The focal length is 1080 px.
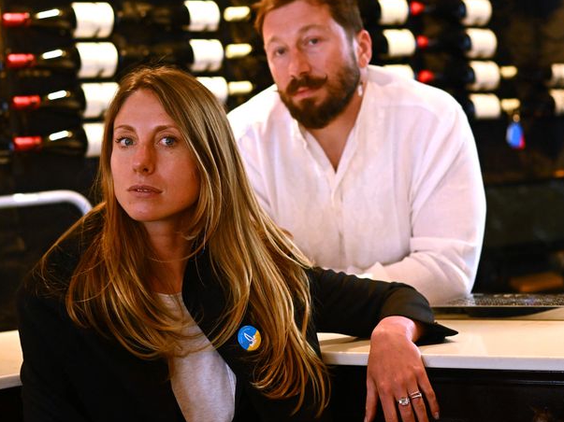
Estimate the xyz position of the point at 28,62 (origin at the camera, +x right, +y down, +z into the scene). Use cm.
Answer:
(-91, -53, 384)

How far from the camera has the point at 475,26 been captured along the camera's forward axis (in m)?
5.42

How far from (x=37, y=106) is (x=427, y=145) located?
5.03ft

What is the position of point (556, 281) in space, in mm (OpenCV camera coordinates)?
(1315, 338, 5175)

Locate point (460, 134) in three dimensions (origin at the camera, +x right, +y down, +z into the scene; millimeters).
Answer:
(502, -214, 3036)

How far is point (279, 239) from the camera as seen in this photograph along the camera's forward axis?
2.32 metres

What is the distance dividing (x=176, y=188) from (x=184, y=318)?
0.26 meters

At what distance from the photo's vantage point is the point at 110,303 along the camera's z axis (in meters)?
2.01

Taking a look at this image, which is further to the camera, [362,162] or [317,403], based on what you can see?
[362,162]

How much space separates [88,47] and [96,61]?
60 mm

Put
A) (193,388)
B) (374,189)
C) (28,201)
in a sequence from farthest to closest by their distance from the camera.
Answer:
(28,201) → (374,189) → (193,388)

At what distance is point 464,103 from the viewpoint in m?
5.25

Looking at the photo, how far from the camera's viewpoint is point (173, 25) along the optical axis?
4248mm

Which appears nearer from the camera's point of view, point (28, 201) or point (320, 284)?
point (320, 284)

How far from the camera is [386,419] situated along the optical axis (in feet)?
6.73

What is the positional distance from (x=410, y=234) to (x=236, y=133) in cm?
61

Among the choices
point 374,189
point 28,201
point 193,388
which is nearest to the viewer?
point 193,388

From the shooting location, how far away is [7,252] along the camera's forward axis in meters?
3.81

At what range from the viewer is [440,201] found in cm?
298

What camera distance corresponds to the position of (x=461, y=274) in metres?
2.87

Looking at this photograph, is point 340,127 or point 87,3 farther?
point 87,3

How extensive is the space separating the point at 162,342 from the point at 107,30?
7.14ft

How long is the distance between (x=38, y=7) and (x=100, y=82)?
14.6 inches
